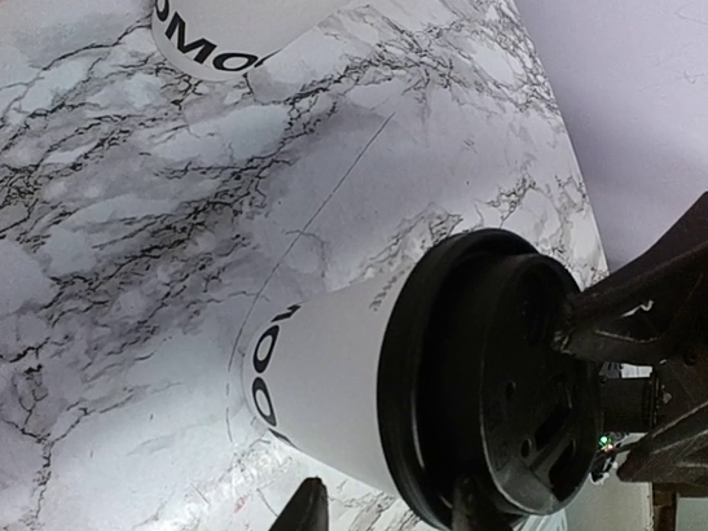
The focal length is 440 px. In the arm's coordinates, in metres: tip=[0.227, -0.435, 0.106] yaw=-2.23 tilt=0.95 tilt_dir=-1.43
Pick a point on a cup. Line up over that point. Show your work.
Cup: at (421, 378)
Spot straight below the gripper: (388, 495)
Gap right in the picture ≈ 0.006 m
Gap up in the picture ≈ 0.028 m
Picture right, in the arm's axes = (cos(yaw), sin(yaw)) = (cos(-2.23), sin(-2.23)) = (-0.612, -0.790)
Picture up, in the arm's axes = (-sin(yaw), cos(yaw)) = (0.790, -0.612)
Move = gap right × picture right + gap up × picture up = 0.006 × (-0.612, -0.790) + 0.028 × (0.790, -0.612) = (0.018, -0.022) m
Goal = tip + move = (0.227, -0.435) + (0.018, -0.022) = (0.245, -0.457) m
Length of the move = √(0.018² + (-0.022)²) = 0.028 m
Already lined up (within 0.02 m)? 0.028 ≥ 0.02, so no
